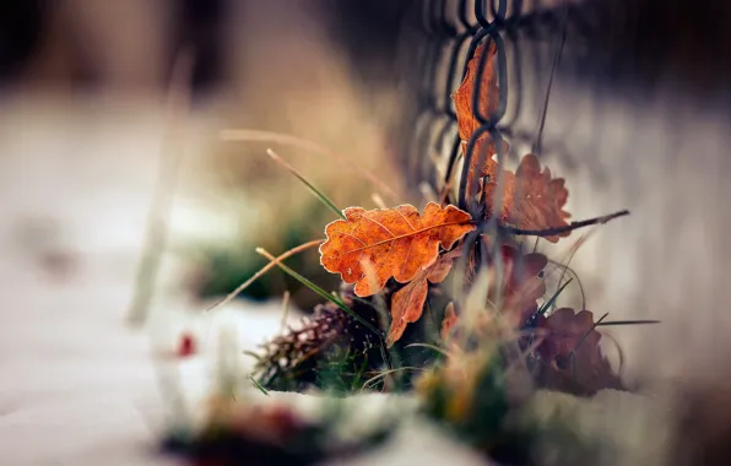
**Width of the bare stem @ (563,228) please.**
approximately 0.3 cm

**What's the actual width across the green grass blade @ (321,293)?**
approximately 0.3 cm

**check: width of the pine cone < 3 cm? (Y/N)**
N

